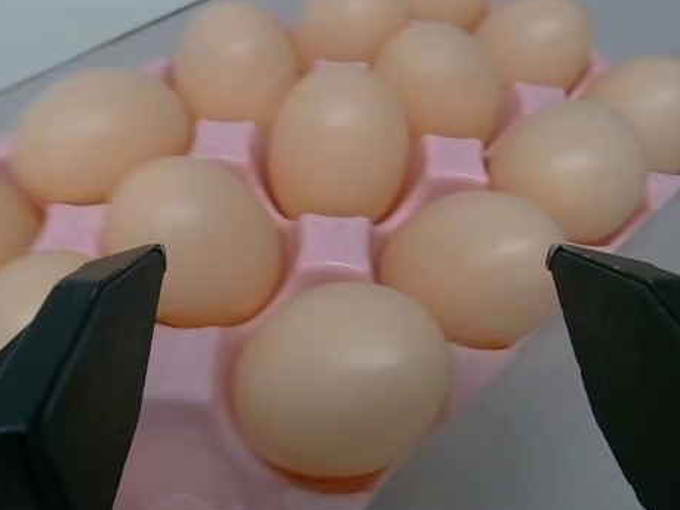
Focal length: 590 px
The photo places the spot at pixel (x=79, y=297) at a depth of 7.3 cm.
The depth of the spot at pixel (x=563, y=189) exceeds that of the spot at pixel (x=603, y=387) by 6.2 cm.
Judging by eye, the spot at pixel (x=633, y=280) is 8.3 cm from the camera.
Between the spot at pixel (x=449, y=304) and the spot at pixel (x=668, y=141), the object deeper in the scene is the spot at pixel (x=668, y=141).
